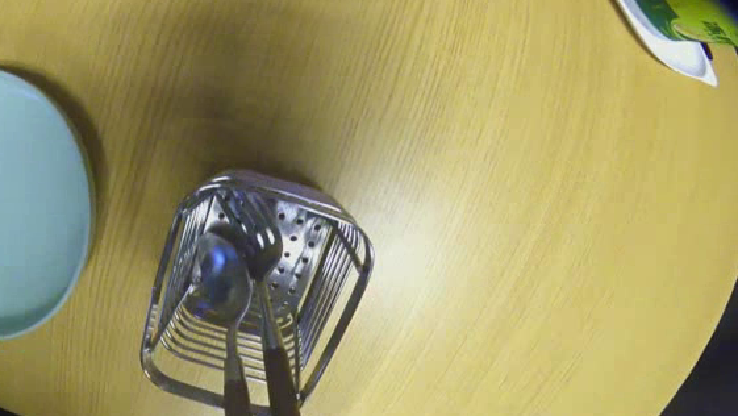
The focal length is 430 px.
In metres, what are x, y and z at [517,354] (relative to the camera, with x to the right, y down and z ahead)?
(0.113, 0.108, 0.282)

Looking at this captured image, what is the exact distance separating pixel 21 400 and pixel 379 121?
35.5cm

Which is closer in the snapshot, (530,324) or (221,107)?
(221,107)

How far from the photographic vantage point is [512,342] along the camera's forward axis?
0.279 m

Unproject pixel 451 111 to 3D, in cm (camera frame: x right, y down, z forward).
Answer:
(5.4, -6.9, 25.9)

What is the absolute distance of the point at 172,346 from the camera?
244mm

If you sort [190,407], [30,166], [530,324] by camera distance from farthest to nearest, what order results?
[530,324], [190,407], [30,166]

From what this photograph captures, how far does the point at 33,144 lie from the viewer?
208mm

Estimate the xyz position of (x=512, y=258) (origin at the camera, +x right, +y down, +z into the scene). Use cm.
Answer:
(9.5, 3.1, 27.2)

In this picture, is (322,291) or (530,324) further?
(530,324)

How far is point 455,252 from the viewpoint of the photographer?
26.4 cm

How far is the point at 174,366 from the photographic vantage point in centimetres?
24.5

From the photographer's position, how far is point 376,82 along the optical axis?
251 mm

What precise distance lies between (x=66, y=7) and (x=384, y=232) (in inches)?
10.44

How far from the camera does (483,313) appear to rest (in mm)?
272

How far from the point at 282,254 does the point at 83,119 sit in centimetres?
15.6

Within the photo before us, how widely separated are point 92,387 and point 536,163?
0.354 meters

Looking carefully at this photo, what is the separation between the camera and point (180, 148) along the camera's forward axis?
0.769 feet

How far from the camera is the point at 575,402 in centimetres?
30.5

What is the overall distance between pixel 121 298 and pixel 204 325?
59mm

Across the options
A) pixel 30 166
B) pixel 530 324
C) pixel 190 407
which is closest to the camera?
pixel 30 166

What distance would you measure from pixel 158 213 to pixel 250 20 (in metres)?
0.149

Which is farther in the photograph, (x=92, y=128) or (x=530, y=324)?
(x=530, y=324)
